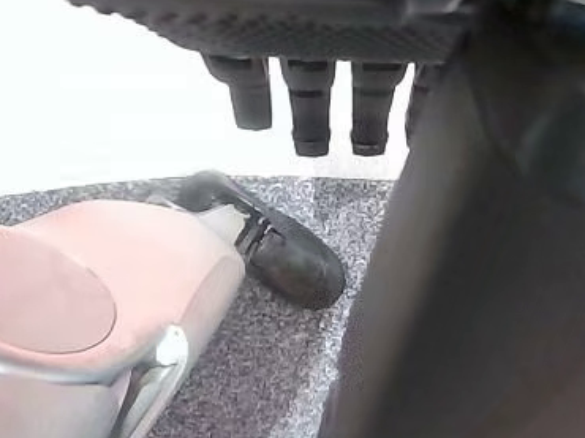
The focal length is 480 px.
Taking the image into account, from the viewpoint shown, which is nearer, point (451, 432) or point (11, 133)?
point (451, 432)

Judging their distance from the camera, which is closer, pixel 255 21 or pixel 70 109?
pixel 255 21

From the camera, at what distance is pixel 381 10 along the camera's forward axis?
6.5 cm

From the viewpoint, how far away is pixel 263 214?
1.488ft

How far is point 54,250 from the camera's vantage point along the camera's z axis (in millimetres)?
193

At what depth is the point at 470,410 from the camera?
75 mm

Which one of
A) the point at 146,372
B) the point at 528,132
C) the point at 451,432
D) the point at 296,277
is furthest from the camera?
the point at 296,277

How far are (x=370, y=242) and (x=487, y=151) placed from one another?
0.437 metres

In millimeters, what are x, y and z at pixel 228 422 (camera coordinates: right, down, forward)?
(-62, 200, 496)

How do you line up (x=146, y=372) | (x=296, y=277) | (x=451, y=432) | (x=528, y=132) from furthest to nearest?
(x=296, y=277), (x=146, y=372), (x=451, y=432), (x=528, y=132)

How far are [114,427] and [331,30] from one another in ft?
0.529

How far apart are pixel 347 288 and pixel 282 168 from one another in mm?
141

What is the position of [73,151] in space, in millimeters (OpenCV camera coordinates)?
(-210, -66, 477)

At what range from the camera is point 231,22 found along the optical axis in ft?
0.249

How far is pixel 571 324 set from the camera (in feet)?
0.216

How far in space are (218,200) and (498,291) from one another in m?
0.408

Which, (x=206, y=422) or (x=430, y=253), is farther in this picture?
(x=206, y=422)

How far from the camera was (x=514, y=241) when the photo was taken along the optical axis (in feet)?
0.207

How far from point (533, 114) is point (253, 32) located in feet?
0.154

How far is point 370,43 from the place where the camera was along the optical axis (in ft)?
0.255

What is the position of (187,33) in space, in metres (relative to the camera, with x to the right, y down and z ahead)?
(-0.018, -0.033, 0.084)

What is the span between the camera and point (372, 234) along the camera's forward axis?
19.40 inches

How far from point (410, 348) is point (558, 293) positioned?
0.024 m
